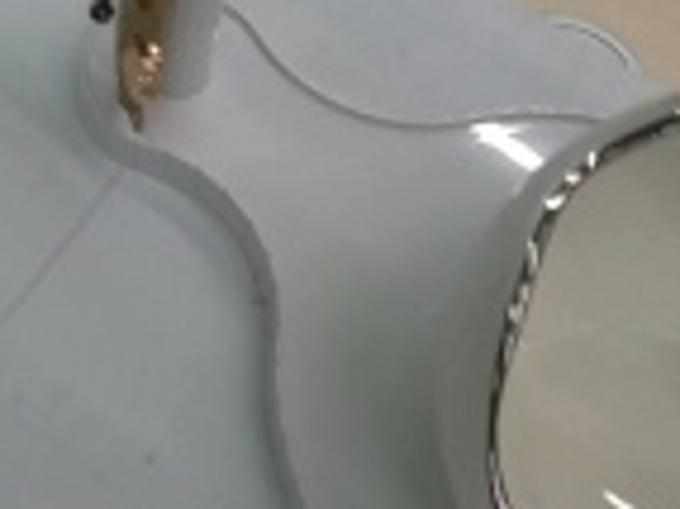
How far from the camera would you say the chrome-rimmed dish located at (634, 397) is?
Options: 27.0 cm | 120.3 cm | 57.0 cm
27.0 cm

depth of pixel (83, 368)
Options: 27.0 cm | 51.1 cm | 96.6 cm
27.0 cm

What's the distance to pixel (102, 330) from the camera position?
Options: 15.6 cm | 27.5 cm
27.5 cm

Less than 55 cm from the camera: is that where pixel (254, 278) is?
Options: No | Yes
Yes

How far apart, point to point, are the chrome-rimmed dish located at (634, 397) and pixel (273, 164)?
Options: 10.9 cm | 5.5 cm
10.9 cm

Tell me how far into the scene pixel (477, 468) sits, measured from the camera.
Options: 36.7 cm | 21.3 cm
21.3 cm

